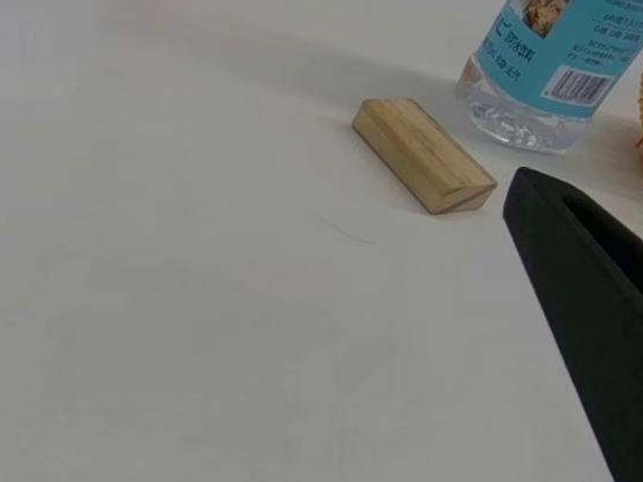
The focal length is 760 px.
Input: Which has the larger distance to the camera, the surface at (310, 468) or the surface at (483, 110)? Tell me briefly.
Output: The surface at (483, 110) is deeper.
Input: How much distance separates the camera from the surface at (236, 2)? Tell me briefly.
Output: 41.4cm, roughly.
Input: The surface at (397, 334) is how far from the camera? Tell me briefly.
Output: Somewhere near 26.1cm.
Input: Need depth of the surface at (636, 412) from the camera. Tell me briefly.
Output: Estimated at 9.8cm.
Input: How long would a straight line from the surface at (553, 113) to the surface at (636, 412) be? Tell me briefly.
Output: I'd say 31.3cm.
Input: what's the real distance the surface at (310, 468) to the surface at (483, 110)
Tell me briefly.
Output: It comes to 24.6cm.
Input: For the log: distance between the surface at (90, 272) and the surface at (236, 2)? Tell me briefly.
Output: Straight line: 23.8cm.
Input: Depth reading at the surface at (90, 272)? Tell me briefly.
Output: The camera is 22.4cm from the surface at (90, 272).
